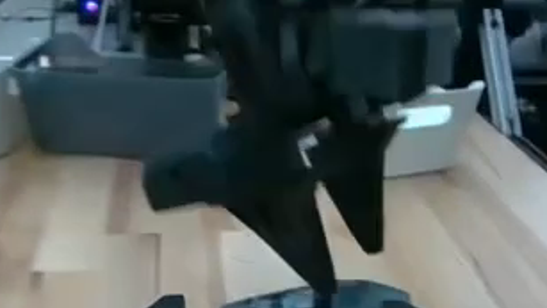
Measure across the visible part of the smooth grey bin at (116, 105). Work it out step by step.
Actual size ≈ 17.7 cm
Edge pixels: (22, 91), (221, 104)
Apparent size = √((221 − 22)² + (104 − 91)²) = 199 px
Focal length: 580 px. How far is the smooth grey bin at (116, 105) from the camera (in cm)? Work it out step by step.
Distance from the camera = focal length × actual size / apparent size = 580 × 17.7 / 199 = 51.6 cm
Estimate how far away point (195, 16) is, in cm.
62.2
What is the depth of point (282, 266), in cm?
40.8
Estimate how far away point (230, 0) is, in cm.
26.5
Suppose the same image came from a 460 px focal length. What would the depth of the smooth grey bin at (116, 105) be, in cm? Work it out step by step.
Distance from the camera = focal length × actual size / apparent size = 460 × 17.7 / 199 = 40.9 cm
